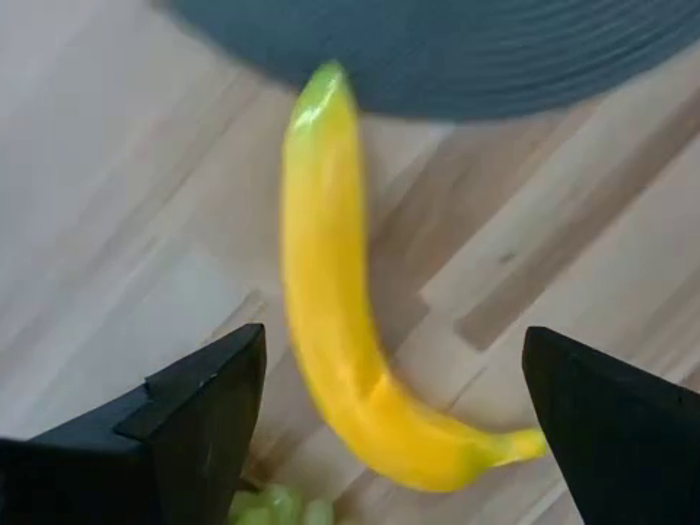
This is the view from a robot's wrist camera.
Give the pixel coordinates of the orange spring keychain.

no orange spring keychain in view

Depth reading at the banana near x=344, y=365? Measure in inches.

approx. 7.3 in

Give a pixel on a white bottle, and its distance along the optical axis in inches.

white bottle not visible

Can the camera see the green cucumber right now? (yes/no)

no

